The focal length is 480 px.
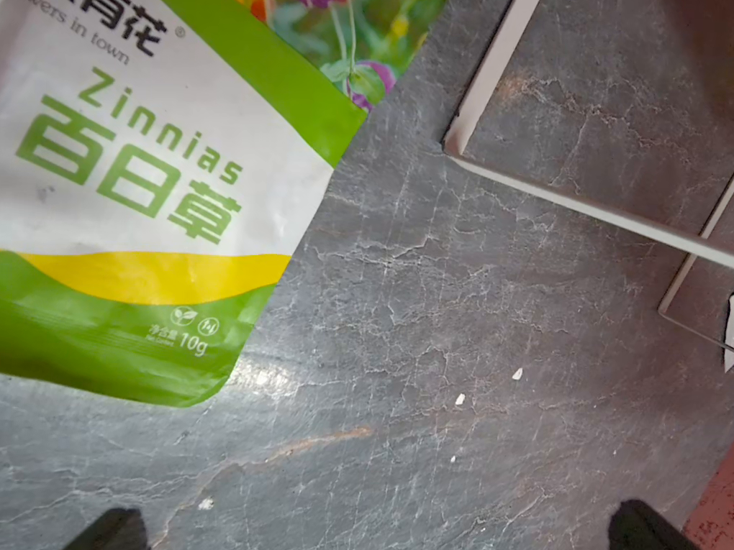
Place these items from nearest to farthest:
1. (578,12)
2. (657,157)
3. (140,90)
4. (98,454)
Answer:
(140,90)
(98,454)
(578,12)
(657,157)

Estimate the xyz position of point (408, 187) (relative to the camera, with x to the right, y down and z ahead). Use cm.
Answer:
(1.7, -3.5, 20.1)

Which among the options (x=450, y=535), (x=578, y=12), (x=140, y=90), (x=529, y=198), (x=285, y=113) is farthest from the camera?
(x=450, y=535)

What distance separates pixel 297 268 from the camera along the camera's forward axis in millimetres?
188

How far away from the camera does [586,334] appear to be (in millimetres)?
333

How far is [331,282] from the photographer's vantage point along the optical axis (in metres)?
0.199

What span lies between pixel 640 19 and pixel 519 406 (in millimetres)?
222

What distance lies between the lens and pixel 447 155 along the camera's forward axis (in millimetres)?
204

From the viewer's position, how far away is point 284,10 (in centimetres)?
13.9

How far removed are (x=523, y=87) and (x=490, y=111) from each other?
0.069ft

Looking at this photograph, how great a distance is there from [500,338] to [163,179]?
203mm

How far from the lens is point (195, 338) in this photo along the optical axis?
17.0 cm

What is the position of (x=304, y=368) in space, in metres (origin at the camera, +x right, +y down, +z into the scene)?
(-0.027, 0.037, 0.209)

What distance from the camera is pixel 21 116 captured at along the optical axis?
0.118 m

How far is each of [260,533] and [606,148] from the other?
0.850 feet

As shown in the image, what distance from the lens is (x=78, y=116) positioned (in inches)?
4.84

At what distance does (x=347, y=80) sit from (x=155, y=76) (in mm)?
60

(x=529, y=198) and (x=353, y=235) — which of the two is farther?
(x=529, y=198)

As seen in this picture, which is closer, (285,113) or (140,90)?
(140,90)

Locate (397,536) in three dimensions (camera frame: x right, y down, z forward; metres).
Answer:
(0.019, 0.147, 0.300)

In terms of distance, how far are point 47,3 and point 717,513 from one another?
94.9 cm

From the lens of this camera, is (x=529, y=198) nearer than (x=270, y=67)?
No

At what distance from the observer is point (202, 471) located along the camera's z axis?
0.661 feet
